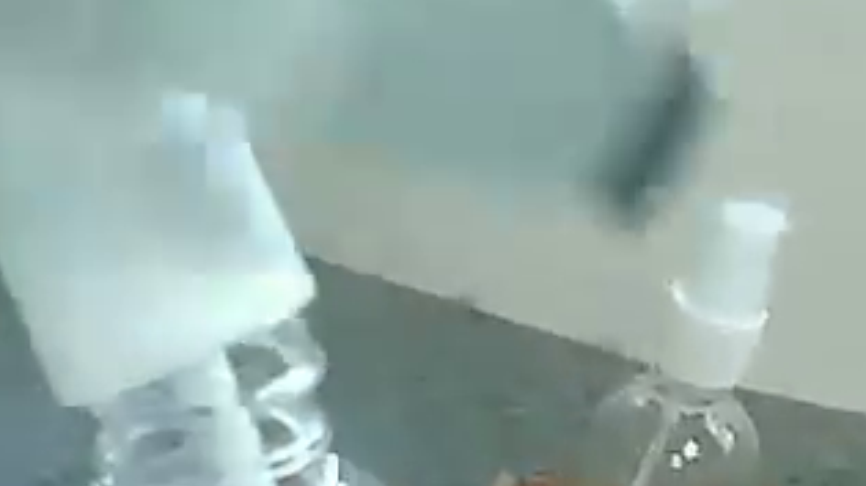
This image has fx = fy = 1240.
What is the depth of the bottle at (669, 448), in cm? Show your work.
Physical size ≈ 4.0 cm
Edges: (589, 426), (753, 471)
Size in pixels = √((753 - 589)² + (471 - 426)²) = 170 px
Depth = focal length × physical size / size in pixels = 1240 × 4.0 / 170 = 29.2 cm
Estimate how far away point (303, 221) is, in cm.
57.4
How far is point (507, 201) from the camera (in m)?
0.511
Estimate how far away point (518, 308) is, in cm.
52.9
